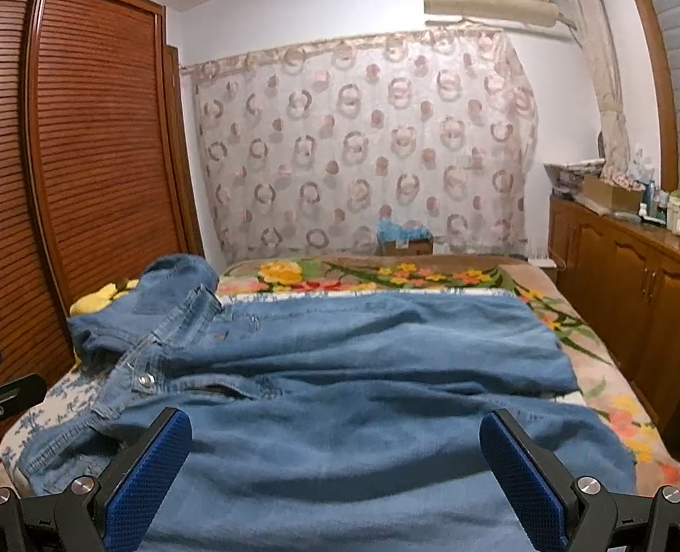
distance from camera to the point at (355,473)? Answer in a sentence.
The depth is 22 centimeters.
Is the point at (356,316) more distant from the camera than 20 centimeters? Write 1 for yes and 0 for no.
1
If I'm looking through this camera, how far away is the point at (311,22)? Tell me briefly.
About 186 centimeters.
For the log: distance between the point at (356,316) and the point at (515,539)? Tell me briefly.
roughly 34 centimeters
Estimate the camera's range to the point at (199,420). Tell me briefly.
28 centimeters, roughly.
